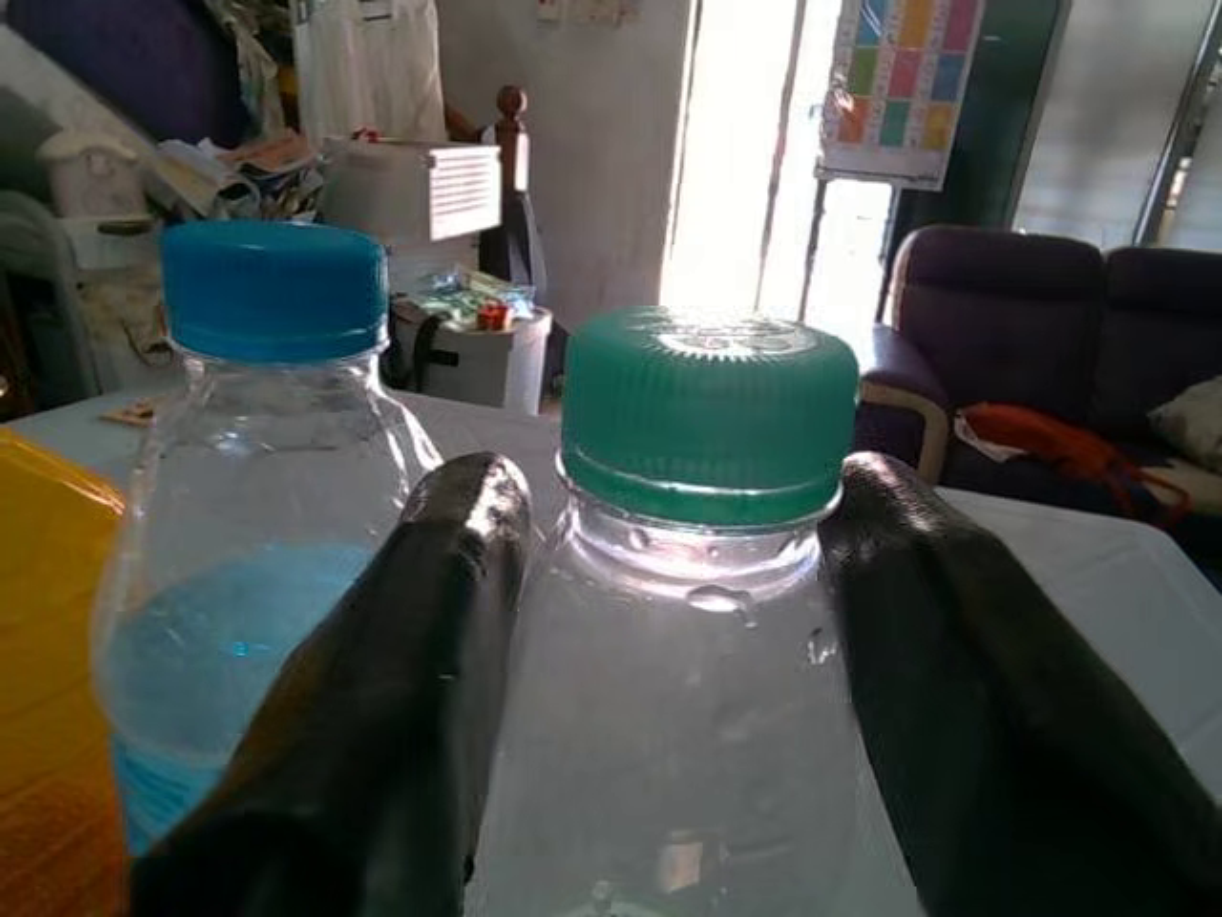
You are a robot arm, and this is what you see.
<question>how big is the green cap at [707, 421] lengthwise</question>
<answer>3.2 centimeters</answer>
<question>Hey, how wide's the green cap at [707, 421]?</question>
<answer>2.2 centimeters</answer>
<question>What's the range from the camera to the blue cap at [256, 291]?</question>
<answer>12.4 centimeters</answer>
